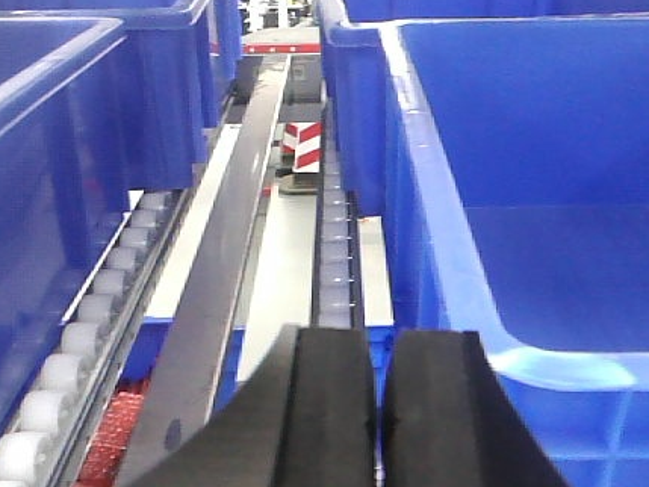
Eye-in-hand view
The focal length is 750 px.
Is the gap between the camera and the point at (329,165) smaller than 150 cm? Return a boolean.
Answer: true
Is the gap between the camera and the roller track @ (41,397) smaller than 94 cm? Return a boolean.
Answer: true
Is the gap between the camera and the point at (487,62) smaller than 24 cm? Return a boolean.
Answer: false
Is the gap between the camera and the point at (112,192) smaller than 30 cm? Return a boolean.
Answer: false
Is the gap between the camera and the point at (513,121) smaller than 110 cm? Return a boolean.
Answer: true
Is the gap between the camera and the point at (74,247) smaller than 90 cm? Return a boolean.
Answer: true
